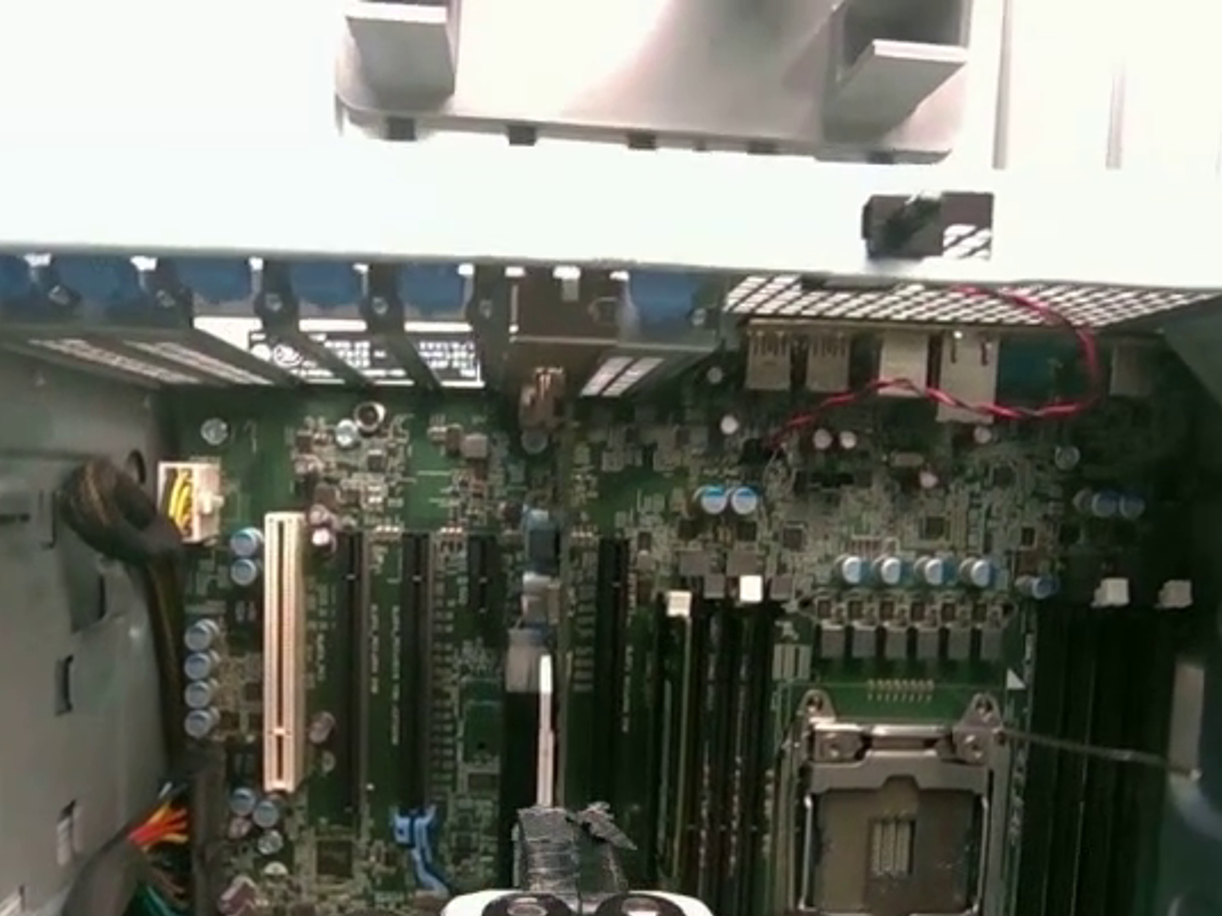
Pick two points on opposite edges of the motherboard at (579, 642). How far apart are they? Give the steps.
Real span ≈ 27.2 cm
Edges: (188, 629), (1037, 658)
Span in pixels = √((1037 − 188)² + (658 − 629)²) = 849 px
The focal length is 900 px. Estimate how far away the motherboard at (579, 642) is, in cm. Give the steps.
Depth = focal length × real span ÷ span in pixels = 900 × 27.2 ÷ 849 = 28.8 cm
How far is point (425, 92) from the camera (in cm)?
28.8
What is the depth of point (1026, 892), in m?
0.296
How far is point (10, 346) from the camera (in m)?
0.186
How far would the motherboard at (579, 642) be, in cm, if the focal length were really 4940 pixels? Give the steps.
Depth = focal length × real span ÷ span in pixels = 4940 × 27.2 ÷ 849 = 158.3 cm
